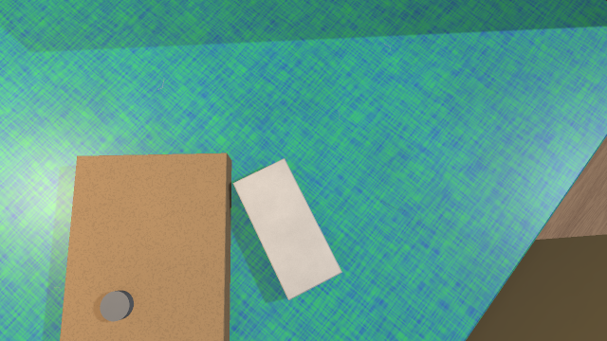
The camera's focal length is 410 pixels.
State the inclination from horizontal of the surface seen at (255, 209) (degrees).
Approximately 0 deg
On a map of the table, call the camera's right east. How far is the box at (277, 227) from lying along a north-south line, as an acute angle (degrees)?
Approximately 31 deg
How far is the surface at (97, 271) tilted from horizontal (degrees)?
Approximately 0 deg
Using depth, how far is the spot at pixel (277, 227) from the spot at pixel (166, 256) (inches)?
Approximately 4 inches
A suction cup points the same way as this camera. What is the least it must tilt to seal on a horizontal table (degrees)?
Approximately 12 deg
